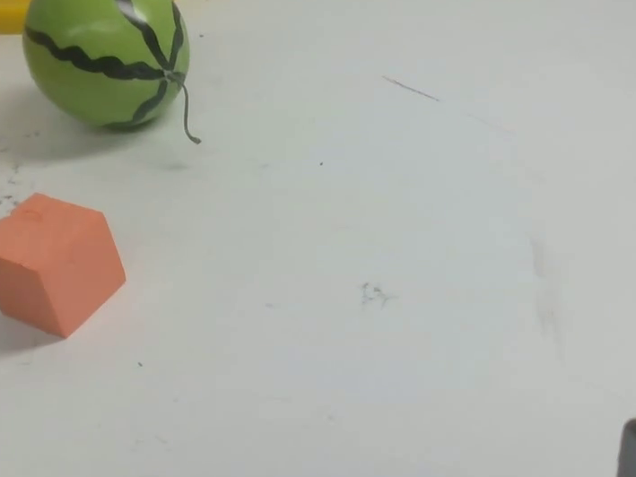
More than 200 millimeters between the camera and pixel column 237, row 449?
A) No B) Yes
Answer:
B)
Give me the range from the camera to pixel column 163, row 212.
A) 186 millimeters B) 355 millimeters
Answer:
B)
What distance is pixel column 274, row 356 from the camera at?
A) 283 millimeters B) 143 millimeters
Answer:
A)
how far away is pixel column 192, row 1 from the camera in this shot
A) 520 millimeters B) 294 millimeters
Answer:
A)
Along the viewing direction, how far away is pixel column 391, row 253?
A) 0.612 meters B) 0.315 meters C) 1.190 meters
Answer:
B)
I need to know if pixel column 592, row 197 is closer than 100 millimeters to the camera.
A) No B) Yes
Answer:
A)
